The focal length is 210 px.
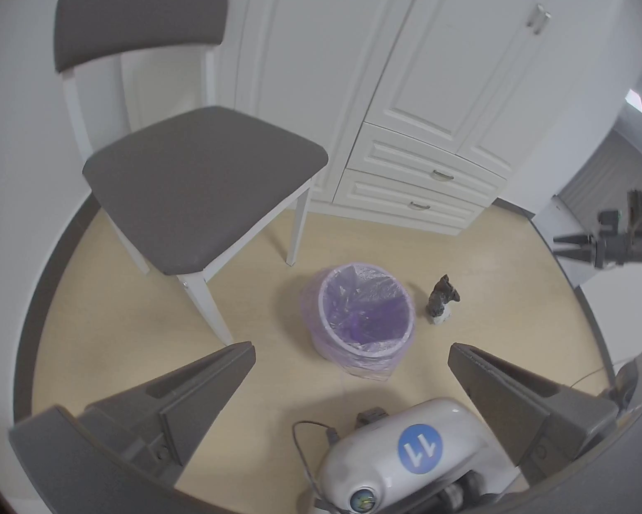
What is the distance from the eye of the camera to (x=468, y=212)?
0.936 metres

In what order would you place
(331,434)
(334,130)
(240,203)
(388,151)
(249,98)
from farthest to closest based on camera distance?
(388,151) → (334,130) → (249,98) → (331,434) → (240,203)

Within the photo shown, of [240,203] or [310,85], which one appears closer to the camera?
[240,203]

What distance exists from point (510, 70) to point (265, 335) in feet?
3.804

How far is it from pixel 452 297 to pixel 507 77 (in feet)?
2.640

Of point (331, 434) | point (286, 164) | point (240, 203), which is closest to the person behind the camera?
point (240, 203)

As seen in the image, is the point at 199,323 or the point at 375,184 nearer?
the point at 199,323

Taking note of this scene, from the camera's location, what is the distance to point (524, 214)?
5.656ft

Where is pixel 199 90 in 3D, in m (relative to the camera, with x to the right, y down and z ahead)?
(-0.368, -0.466, 0.476)

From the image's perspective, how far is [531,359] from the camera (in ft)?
2.346

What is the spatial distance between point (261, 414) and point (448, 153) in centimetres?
103.9

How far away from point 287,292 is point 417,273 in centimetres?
56.1

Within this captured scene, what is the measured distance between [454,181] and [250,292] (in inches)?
35.65

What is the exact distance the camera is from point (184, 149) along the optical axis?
0.324 m

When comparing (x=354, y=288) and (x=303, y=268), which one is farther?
(x=303, y=268)

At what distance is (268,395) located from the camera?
515 mm

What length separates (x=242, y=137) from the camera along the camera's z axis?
15.04 inches

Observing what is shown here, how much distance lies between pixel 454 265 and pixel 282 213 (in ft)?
2.863

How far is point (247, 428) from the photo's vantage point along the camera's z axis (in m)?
0.455

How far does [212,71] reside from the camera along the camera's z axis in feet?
1.331

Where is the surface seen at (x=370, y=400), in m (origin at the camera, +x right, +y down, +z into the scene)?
(0.135, 0.424, 0.557)

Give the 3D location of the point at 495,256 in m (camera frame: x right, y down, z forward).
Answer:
(1.130, 0.014, 1.125)

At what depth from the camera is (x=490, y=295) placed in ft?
2.981
